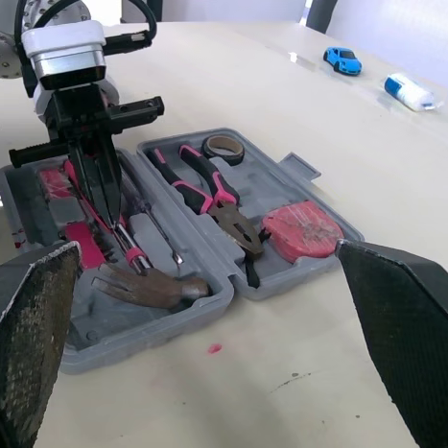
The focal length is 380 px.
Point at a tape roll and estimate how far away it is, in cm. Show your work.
Location: (224, 148)
Edge pixels: (204, 142), (244, 155)
Size in pixels = √((244 − 204)² + (155 − 142)²) = 42 px
Real size ≈ 4.1 cm
Depth = focal length × real size ÷ size in pixels = 380 × 4.1 ÷ 42 = 37.1 cm
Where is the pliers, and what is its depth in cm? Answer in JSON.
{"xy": [221, 206], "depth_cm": 31.4}
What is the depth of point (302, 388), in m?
0.214
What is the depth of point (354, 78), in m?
0.600
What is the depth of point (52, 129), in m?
0.282
